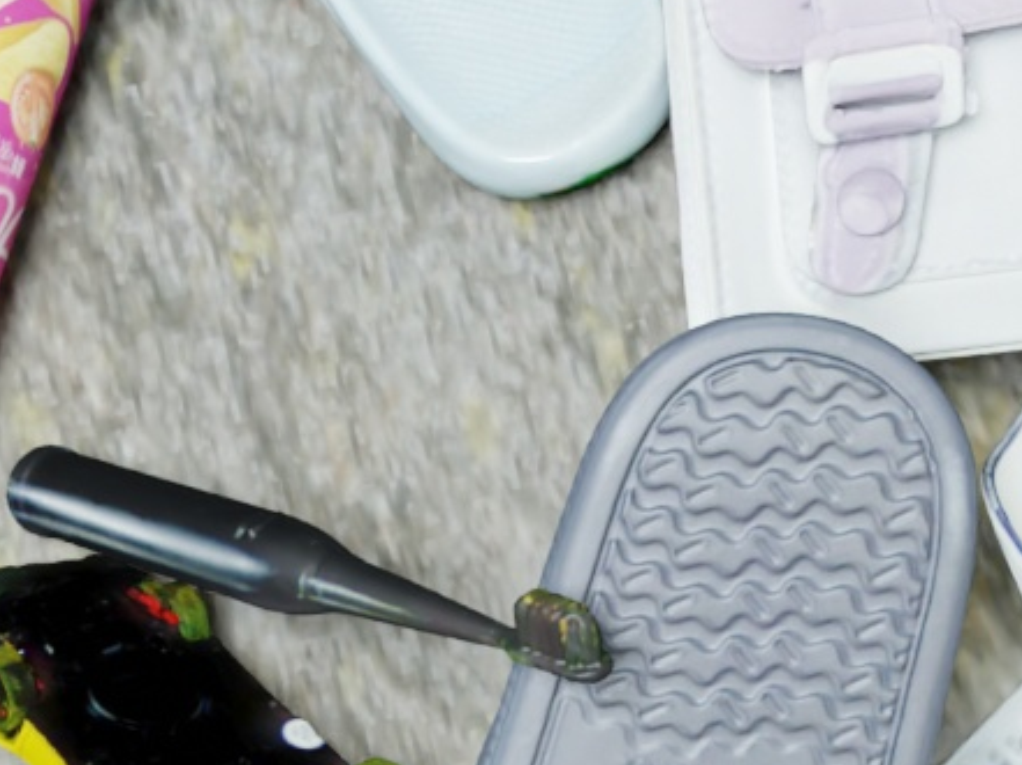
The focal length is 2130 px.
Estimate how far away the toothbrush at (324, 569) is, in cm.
52.2
